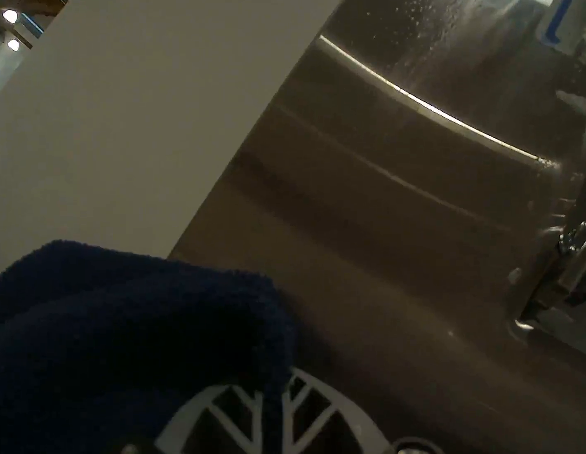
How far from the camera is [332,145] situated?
0.144 meters

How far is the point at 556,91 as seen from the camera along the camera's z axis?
0.422ft

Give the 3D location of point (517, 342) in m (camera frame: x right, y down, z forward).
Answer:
(0.063, 0.031, 0.107)

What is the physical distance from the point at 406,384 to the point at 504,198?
63 mm

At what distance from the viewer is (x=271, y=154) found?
15.0 centimetres

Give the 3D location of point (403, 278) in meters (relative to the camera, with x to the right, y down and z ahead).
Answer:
(0.034, 0.015, 0.122)

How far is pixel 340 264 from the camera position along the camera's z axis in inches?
5.07

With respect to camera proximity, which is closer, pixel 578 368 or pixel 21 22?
pixel 578 368

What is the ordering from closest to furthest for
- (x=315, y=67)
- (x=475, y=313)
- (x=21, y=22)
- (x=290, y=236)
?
(x=475, y=313), (x=290, y=236), (x=315, y=67), (x=21, y=22)

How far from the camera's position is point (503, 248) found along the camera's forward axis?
11.7cm

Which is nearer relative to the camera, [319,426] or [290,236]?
[319,426]

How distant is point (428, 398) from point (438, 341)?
1.6 cm

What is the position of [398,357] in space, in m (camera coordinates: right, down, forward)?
(0.031, 0.038, 0.115)

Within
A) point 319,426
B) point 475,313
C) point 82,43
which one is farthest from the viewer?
point 82,43

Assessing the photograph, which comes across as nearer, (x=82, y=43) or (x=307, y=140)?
(x=307, y=140)

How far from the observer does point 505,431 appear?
10.0cm

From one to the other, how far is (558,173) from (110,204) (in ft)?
0.715

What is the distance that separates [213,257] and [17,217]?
195 millimetres

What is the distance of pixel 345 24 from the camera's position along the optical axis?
6.39 inches

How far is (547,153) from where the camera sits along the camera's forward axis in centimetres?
12.3

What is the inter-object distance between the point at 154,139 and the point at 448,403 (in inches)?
8.22

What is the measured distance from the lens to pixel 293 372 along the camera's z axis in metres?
0.106

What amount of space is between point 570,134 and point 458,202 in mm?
43
